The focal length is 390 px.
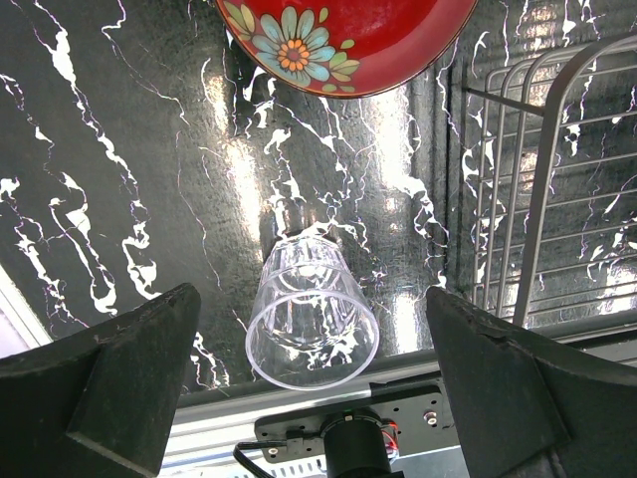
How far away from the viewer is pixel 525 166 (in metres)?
0.294

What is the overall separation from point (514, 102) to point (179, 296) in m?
0.183

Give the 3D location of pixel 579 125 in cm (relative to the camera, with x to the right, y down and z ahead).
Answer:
(19.1, -8.6, 28.2)

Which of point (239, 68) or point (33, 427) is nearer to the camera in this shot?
point (33, 427)

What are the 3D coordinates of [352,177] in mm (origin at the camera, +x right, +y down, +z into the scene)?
(24, -48, 286)

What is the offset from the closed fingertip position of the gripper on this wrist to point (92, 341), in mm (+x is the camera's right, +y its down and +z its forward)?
(-49, 3, -63)

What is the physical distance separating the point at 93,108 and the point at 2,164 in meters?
0.077

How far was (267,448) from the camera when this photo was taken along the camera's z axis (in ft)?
1.384

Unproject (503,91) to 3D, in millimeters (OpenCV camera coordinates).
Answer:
(126, -104, 264)

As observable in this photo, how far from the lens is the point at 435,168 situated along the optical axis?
11.34 inches

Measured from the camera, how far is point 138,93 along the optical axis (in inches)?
9.63

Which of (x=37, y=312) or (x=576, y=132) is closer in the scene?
(x=576, y=132)

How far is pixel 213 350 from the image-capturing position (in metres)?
0.354

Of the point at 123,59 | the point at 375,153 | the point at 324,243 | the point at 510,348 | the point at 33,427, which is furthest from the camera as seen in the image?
the point at 324,243

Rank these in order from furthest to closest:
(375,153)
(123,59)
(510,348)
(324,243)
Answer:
(324,243) → (375,153) → (123,59) → (510,348)

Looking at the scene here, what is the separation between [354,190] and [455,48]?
115mm

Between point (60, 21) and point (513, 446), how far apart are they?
0.965 ft

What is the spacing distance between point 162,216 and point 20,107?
108 mm

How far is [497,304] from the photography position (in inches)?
13.92

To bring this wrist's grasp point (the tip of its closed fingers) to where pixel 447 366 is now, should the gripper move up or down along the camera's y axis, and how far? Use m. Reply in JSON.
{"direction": "down", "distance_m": 0.022}

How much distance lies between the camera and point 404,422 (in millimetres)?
428

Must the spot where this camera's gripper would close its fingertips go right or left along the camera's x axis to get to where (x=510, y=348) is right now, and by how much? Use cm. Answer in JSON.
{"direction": "right", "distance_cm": 4.6}

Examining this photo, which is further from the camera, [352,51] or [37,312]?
[37,312]

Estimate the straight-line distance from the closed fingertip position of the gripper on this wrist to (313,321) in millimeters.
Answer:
178

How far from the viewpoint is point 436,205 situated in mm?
303

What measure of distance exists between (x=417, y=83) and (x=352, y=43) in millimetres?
53

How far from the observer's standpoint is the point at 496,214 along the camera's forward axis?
1.024 feet
